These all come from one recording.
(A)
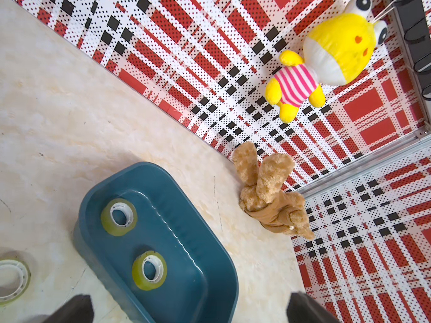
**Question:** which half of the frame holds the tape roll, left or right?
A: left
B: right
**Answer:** A

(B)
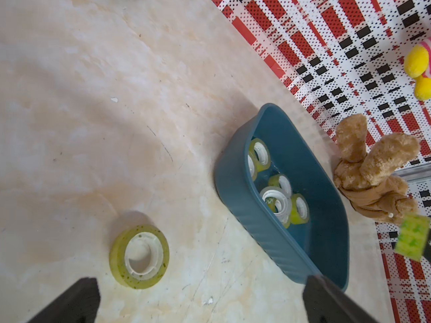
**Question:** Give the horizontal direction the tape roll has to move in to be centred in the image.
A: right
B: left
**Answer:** A

